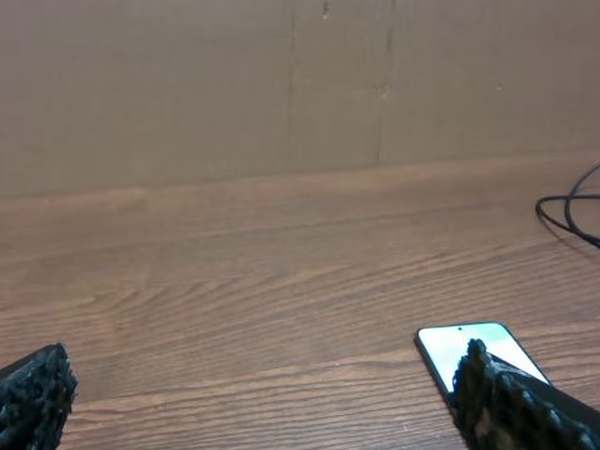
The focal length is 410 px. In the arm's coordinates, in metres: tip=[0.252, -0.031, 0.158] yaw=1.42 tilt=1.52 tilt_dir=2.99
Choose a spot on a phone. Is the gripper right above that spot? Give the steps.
Phone: at (441, 341)
Where the gripper would land: below the image
Error right in the image ≈ 0.134 m
Error up in the image ≈ 0.166 m
Image right, in the arm's axes = (cos(yaw), sin(yaw)) = (cos(1.42), sin(1.42)) = (0.150, 0.989)
Image up, in the arm's axes = (-sin(yaw), cos(yaw)) = (-0.989, 0.150)
Move = error right · image right + error up · image up = 0.134 · (0.150, 0.989) + 0.166 · (-0.989, 0.150) = (-0.144, 0.157) m
Goal = tip + move = (0.252, -0.031) + (-0.144, 0.157) = (0.108, 0.126) m
Length of the move = √((-0.144)² + 0.157²) = 0.213 m
Lined up (within 0.02 m)? 0.213 ≥ 0.02, so no
